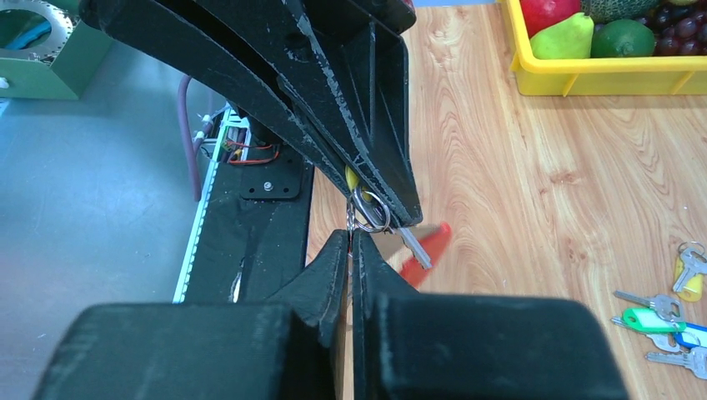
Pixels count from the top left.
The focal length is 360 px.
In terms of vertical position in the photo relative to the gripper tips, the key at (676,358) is further down.
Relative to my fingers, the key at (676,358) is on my right.
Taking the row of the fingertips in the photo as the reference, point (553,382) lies below it.
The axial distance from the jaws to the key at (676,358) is 8 mm.
